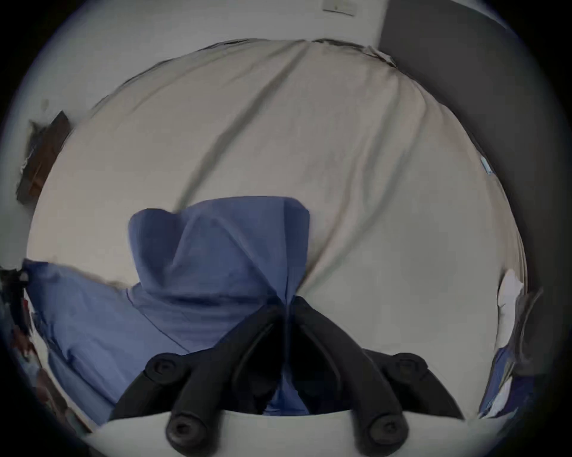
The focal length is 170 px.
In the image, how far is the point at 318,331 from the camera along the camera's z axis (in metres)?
0.067

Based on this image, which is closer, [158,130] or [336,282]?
[336,282]

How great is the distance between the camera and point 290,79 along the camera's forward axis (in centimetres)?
23.2

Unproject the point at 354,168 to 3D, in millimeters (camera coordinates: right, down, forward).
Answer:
(70, -62, 158)

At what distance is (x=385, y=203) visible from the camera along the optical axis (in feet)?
0.482

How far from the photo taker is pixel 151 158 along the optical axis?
5.97 inches

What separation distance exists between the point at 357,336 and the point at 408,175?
18.4 cm

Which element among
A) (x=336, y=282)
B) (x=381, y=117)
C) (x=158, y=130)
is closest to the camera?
(x=336, y=282)

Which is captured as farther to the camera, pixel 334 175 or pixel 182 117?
pixel 182 117

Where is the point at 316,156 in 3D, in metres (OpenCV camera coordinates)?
(0.031, -0.074, 0.160)

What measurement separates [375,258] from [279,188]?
0.102m

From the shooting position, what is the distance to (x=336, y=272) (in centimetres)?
12.3

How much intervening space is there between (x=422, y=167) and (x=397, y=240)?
13.3 cm

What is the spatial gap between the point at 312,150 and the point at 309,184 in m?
0.045

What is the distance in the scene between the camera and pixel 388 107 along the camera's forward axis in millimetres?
223

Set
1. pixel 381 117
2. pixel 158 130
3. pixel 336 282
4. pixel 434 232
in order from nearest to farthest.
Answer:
pixel 336 282, pixel 434 232, pixel 158 130, pixel 381 117

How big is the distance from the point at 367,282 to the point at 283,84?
0.316m

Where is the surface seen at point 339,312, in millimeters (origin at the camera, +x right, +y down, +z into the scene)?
(40, 63, 113)

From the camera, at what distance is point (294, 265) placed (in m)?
0.119

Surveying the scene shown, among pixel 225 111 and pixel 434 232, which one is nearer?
pixel 434 232

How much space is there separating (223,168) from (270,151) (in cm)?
4.9

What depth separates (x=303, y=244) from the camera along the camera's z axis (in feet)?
0.409

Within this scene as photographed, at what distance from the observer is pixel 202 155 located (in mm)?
153
